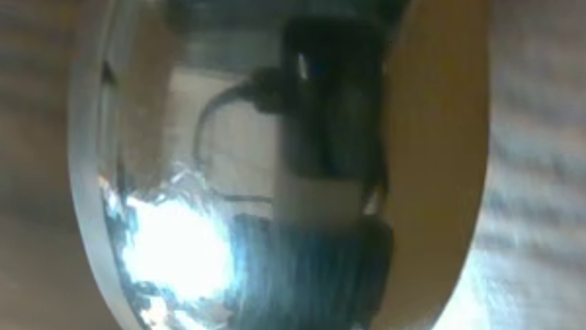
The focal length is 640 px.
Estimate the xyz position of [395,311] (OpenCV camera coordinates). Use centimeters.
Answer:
(1.3, 1.9, 8.0)

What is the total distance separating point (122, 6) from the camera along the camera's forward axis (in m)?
0.07

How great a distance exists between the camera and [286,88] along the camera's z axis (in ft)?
0.23

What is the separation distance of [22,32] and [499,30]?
0.05 m

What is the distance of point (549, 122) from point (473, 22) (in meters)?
0.01

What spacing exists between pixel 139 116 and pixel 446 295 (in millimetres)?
44

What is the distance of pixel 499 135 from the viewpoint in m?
0.07

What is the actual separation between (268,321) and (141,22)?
39mm

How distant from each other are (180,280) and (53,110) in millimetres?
25

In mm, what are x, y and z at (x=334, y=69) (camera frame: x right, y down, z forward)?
(4, -10, 69)

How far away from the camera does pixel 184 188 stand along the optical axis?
7.3cm

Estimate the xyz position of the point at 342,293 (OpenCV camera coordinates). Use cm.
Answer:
(0.6, 1.6, 7.8)

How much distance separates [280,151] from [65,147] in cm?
2.5

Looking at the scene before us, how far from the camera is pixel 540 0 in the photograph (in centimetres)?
6.8

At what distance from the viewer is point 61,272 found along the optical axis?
0.262 feet

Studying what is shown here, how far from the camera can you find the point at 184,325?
0.08m

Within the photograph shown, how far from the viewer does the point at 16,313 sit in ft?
0.27

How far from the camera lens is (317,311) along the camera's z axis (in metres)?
0.08
